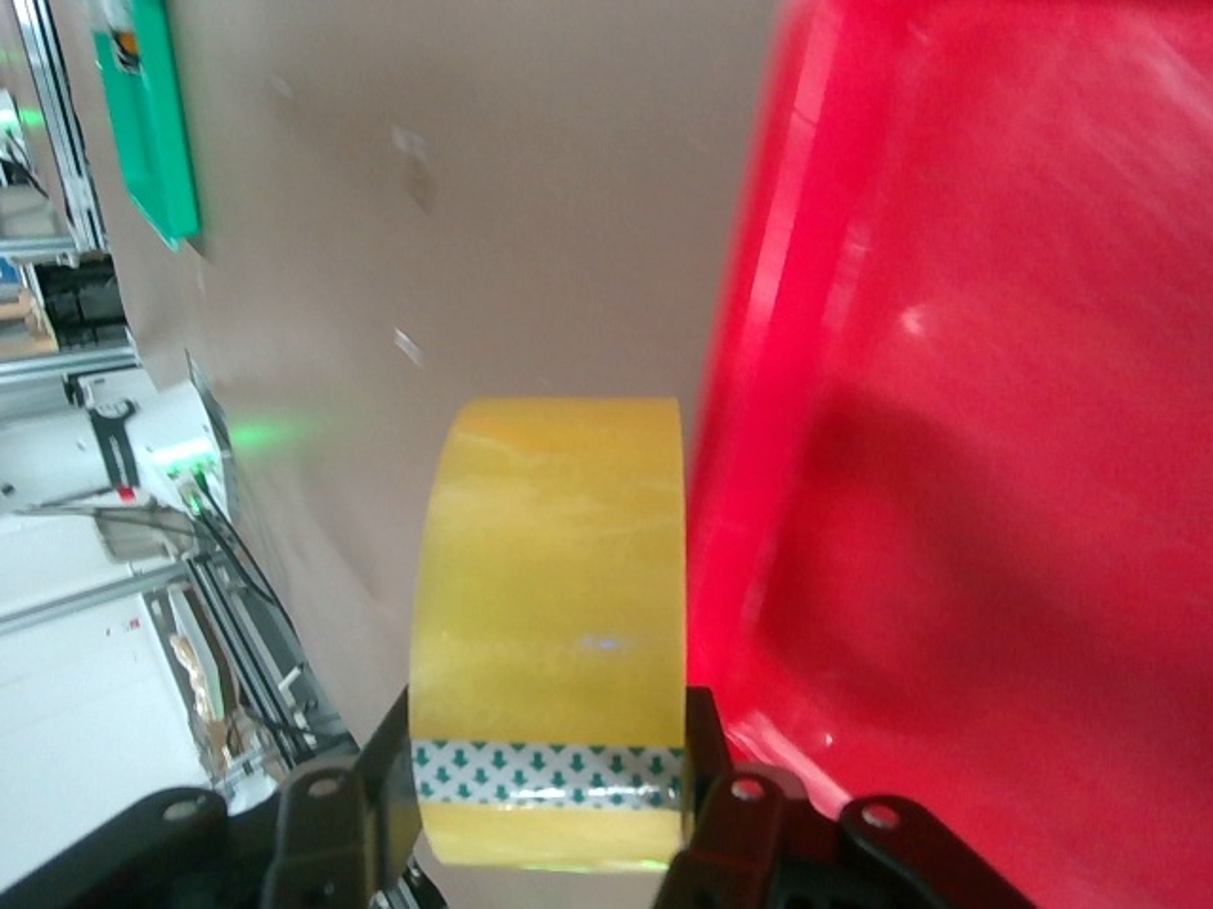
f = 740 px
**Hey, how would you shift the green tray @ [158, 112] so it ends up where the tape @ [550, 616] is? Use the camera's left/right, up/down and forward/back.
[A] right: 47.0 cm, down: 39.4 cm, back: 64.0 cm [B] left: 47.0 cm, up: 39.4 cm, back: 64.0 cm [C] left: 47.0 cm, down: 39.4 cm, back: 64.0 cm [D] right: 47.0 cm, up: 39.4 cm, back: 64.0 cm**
[A]

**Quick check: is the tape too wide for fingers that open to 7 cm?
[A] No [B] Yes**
[A]

